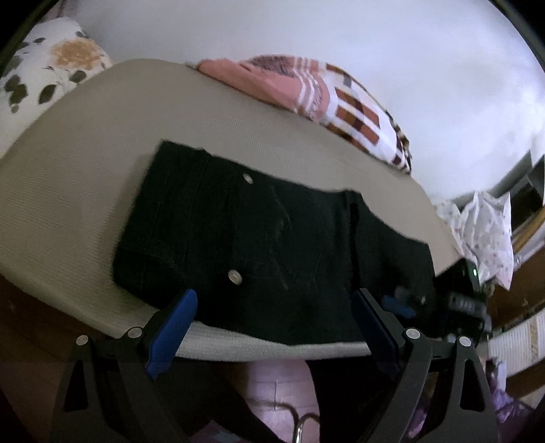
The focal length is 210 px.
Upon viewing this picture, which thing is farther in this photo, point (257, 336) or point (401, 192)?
point (401, 192)

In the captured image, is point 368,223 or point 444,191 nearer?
point 368,223

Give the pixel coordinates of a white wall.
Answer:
[375, 44]

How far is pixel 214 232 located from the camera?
0.173 meters

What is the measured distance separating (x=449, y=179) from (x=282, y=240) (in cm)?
116.8

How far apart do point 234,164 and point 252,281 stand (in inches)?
5.18

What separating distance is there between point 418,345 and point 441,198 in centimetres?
130.1

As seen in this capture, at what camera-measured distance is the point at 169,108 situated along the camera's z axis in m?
0.290

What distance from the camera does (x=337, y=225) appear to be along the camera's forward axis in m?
0.281

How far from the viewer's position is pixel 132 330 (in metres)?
0.067

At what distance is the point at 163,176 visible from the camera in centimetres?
16.3

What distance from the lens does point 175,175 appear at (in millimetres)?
171

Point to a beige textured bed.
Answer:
(85,177)

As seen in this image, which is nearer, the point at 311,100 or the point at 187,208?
the point at 187,208

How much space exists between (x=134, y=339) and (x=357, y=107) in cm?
61.3

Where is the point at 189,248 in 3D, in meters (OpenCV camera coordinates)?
(-0.065, 0.014, 0.154)

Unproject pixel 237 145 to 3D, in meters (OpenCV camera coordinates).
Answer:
(-0.056, -0.133, 0.307)

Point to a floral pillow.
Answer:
[44, 75]

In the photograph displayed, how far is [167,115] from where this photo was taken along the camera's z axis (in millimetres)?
277

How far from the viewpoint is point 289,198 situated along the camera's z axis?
24.7cm
